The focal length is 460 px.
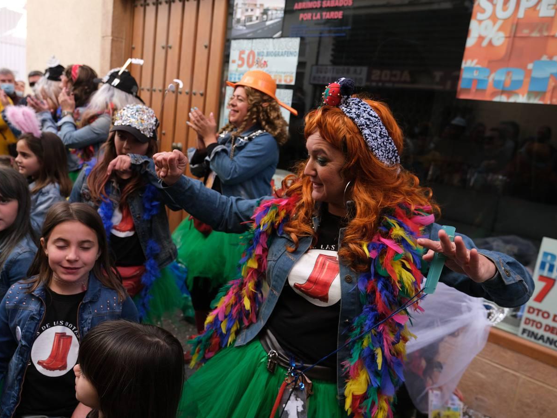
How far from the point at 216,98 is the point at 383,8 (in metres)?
2.09

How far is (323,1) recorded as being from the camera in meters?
4.25

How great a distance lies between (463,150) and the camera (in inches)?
138

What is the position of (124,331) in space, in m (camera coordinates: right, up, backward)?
(-0.48, -0.38, -1.43)

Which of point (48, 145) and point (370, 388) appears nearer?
point (370, 388)

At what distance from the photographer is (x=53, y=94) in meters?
4.94

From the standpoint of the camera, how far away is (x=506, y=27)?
125 inches

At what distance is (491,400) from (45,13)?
307 inches

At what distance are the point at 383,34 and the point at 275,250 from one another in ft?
8.88

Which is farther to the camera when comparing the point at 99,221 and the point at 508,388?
the point at 508,388

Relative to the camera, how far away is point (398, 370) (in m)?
1.75

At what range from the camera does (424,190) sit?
2.24 meters

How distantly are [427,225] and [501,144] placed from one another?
1957 mm

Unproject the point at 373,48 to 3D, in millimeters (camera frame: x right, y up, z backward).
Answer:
(808, 1361, -3927)

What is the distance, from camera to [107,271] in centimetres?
204

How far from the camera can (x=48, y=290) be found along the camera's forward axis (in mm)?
1895

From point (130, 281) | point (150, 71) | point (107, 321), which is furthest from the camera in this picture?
point (150, 71)

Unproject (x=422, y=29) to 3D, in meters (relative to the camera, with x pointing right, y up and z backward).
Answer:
(1.13, 1.41, -3.61)

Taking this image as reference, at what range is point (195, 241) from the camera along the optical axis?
3.42 m

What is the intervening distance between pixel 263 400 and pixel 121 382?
643 millimetres

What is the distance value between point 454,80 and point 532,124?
0.64 metres

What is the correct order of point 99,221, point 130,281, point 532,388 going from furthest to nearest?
point 532,388 > point 130,281 > point 99,221

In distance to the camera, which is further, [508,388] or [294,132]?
[294,132]
